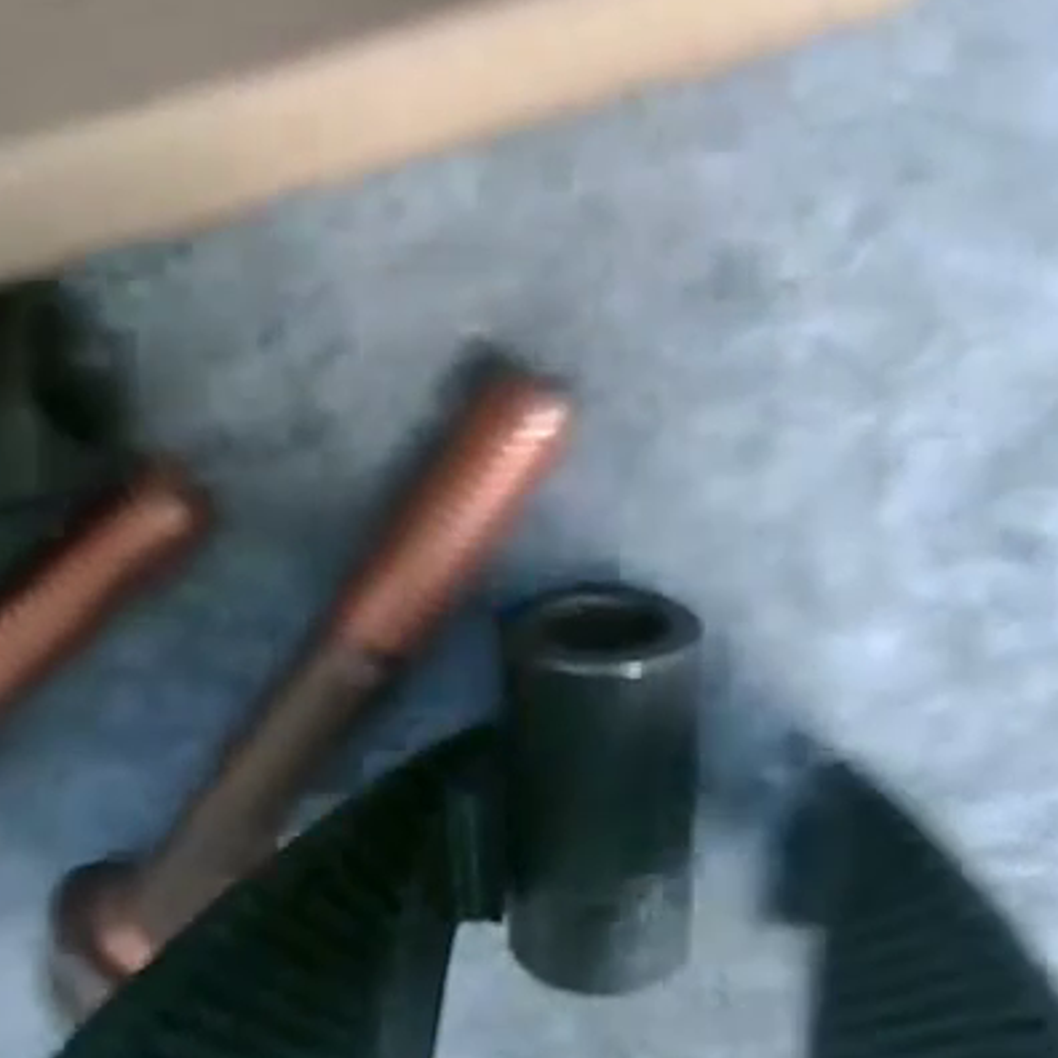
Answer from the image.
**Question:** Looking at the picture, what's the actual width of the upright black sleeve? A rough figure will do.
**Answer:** 17 mm

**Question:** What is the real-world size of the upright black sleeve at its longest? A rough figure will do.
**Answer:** 37 mm

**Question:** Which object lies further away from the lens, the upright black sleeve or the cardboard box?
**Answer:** the upright black sleeve

